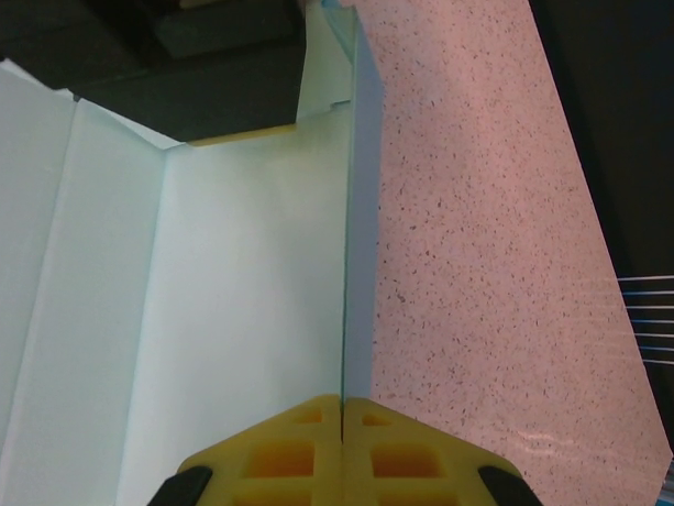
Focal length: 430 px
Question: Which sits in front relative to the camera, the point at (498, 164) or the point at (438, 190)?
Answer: The point at (438, 190).

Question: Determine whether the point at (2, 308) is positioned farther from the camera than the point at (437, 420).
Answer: nope

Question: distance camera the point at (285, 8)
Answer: 0.066 m.

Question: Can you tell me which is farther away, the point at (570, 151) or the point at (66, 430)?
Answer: The point at (570, 151), it's more distant.

